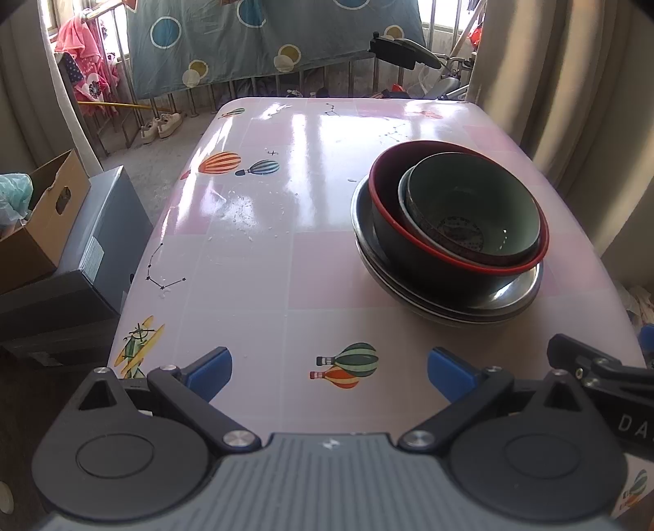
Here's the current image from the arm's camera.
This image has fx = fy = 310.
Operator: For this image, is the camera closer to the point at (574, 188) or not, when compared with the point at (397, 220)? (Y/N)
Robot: N
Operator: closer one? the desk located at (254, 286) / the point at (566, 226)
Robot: desk located at (254, 286)
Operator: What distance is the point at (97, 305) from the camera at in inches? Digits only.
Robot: 19.4
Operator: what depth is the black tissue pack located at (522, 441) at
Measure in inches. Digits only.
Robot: not in frame
